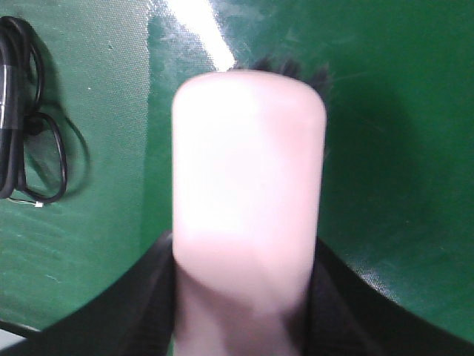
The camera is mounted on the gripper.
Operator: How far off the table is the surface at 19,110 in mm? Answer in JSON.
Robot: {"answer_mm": 25}
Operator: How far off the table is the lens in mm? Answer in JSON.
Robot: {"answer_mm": 207}
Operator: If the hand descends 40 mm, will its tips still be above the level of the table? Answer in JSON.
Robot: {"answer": true}
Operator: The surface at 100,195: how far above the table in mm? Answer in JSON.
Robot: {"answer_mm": 0}
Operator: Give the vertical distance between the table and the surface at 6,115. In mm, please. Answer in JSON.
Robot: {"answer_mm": 32}
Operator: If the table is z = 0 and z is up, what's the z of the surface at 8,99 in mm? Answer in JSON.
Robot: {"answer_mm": 30}
